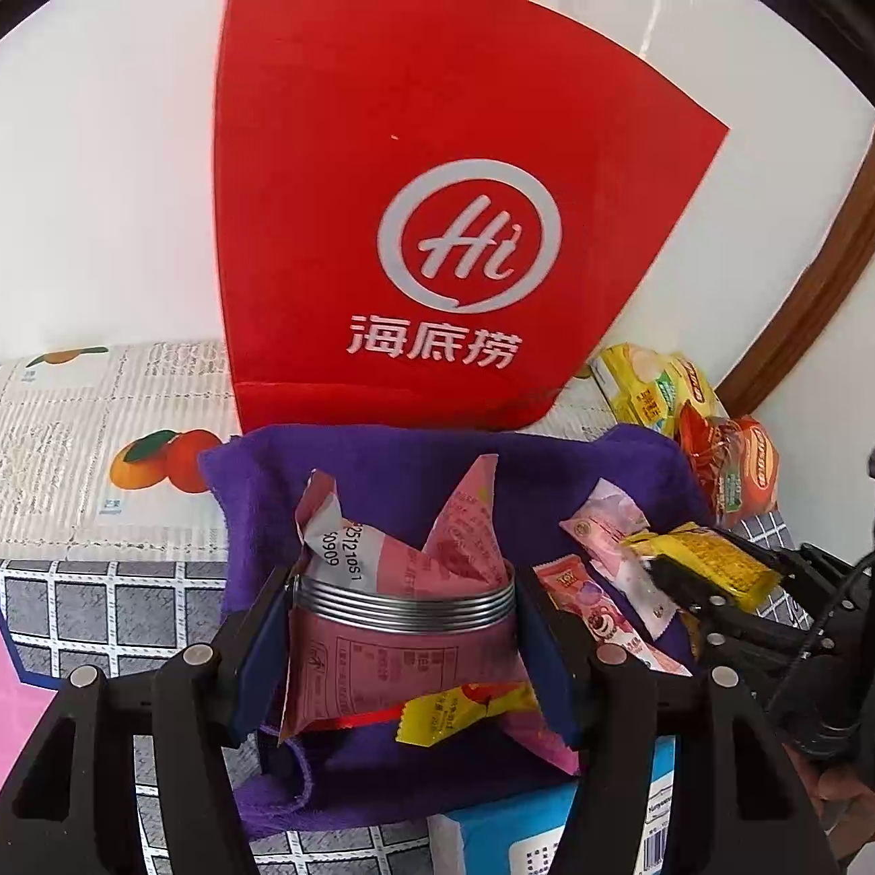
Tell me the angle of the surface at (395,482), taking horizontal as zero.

approximately 37°

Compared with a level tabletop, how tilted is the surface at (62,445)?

approximately 0°

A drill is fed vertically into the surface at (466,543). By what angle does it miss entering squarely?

approximately 14°

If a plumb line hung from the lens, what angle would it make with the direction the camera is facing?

approximately 42°

